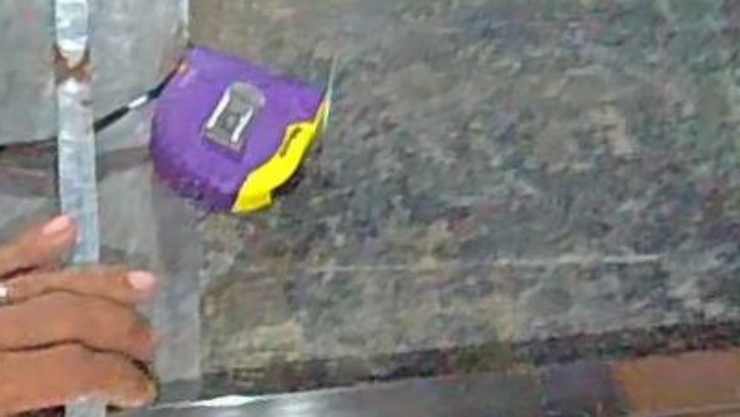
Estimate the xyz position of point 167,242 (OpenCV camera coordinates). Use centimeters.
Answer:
(-9.4, 1.6, 49.7)

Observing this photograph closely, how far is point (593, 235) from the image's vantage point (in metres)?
0.53

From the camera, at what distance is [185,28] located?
543 mm

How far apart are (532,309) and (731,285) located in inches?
3.82

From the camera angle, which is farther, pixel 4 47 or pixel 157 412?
pixel 4 47

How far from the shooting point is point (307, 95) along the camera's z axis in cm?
49.3

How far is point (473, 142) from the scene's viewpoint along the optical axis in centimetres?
54.0

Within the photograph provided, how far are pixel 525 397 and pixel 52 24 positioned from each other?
0.28m

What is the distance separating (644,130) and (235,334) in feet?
0.75

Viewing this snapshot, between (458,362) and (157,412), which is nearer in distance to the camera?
(157,412)

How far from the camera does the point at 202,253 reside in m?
0.50

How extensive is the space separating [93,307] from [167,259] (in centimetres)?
6.7

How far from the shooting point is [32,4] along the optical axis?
0.53 meters

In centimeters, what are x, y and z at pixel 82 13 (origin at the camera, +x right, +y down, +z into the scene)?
(-14.1, -9.5, 51.6)

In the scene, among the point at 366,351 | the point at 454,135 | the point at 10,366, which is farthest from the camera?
the point at 454,135

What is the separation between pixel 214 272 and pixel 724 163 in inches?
10.11

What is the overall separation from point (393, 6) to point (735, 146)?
0.18 meters

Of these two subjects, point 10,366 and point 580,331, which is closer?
point 10,366

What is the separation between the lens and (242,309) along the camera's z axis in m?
0.49

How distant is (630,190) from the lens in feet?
1.78

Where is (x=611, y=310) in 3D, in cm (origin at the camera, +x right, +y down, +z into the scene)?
(11.0, 4.6, 52.0)

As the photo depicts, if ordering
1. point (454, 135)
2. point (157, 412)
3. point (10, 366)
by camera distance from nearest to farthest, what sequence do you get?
1. point (10, 366)
2. point (157, 412)
3. point (454, 135)

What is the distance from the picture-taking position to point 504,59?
0.56 metres
